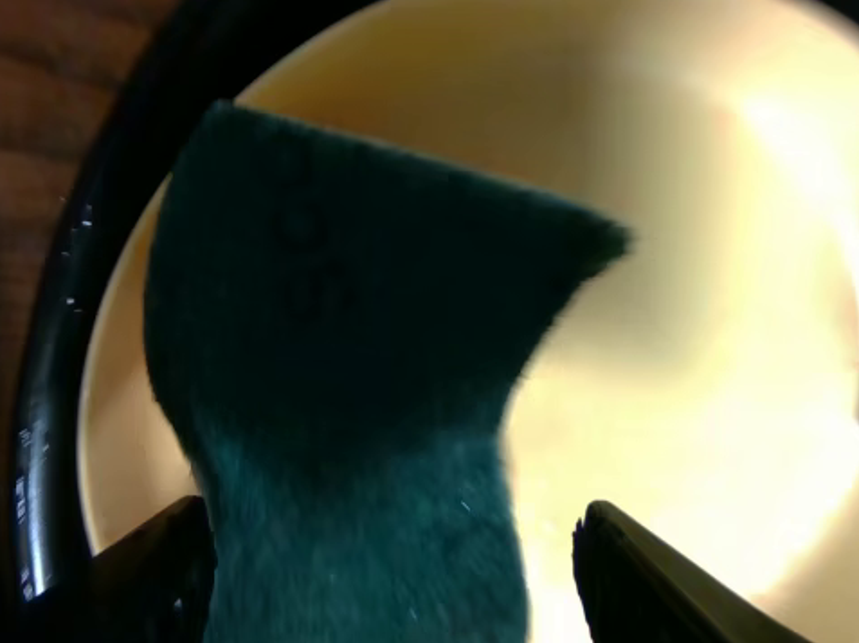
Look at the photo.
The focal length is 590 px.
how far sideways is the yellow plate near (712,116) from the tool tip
For the yellow plate near (712,116): 69 mm to the right.

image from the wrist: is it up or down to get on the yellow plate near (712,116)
It's up.

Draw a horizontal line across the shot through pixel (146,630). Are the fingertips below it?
No.

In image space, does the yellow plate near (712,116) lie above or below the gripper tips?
The yellow plate near (712,116) appears above the gripper tips in the photo.

